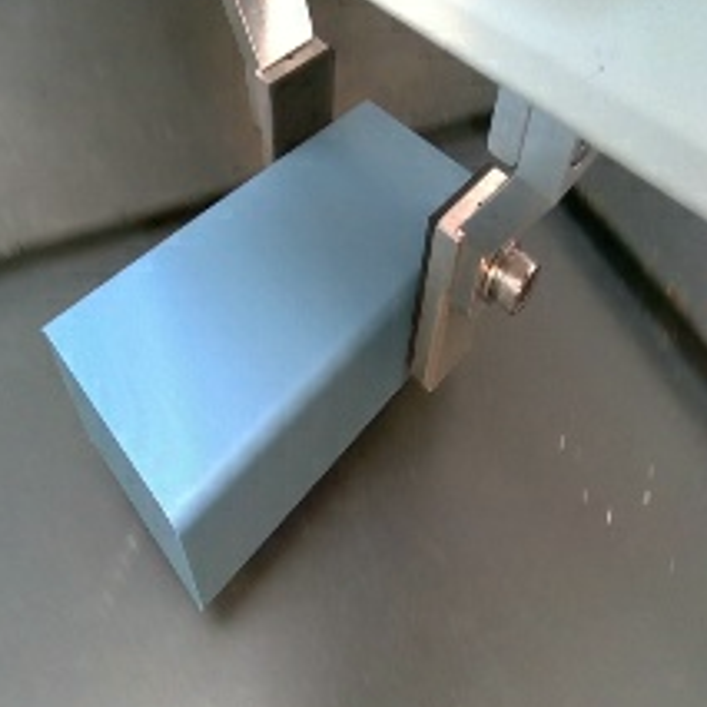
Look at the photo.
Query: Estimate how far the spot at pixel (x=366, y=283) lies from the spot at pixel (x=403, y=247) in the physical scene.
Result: ~1.4 centimetres
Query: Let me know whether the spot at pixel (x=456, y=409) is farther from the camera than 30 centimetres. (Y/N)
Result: N.
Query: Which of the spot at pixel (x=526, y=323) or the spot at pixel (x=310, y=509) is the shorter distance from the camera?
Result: The spot at pixel (x=310, y=509) sits closer.
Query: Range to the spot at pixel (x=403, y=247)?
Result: Approximately 13.0 centimetres.
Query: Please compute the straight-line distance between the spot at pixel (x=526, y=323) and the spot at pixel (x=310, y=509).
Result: Around 8.8 centimetres.
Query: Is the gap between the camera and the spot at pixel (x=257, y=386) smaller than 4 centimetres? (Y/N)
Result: N.
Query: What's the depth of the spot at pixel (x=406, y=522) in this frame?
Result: The camera is 13.6 centimetres from the spot at pixel (x=406, y=522).
